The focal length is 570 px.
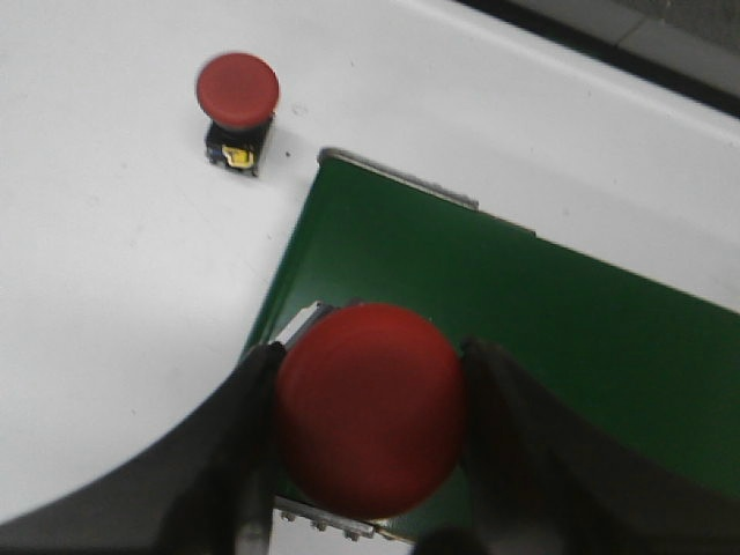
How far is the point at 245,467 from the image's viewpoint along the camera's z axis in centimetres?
9.0

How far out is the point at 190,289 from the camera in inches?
12.29

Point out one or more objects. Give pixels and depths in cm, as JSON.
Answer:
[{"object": "green conveyor belt", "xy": [555, 337], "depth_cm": 27.3}, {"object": "white tabletop", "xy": [103, 301], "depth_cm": 30.3}, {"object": "red button", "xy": [370, 421], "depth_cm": 10.2}]

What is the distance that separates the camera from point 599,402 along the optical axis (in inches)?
10.64

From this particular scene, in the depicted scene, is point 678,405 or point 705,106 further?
point 705,106

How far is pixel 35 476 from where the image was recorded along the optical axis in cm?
27.9

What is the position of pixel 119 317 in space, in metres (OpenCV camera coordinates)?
(-0.133, 0.035, 0.302)

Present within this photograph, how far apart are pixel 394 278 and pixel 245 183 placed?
0.391ft

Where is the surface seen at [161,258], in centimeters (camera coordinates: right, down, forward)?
(-11.5, 0.4, 31.3)

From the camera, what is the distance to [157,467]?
0.241 ft

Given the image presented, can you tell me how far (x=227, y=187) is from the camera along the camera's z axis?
32.8 centimetres

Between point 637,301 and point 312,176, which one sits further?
point 312,176

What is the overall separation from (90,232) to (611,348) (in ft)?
0.905

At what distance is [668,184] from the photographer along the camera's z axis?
0.384m

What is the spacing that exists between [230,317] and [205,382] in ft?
0.119

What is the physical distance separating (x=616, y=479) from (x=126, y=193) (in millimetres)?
304

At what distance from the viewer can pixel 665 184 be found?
0.383 metres

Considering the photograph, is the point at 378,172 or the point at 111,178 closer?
the point at 378,172
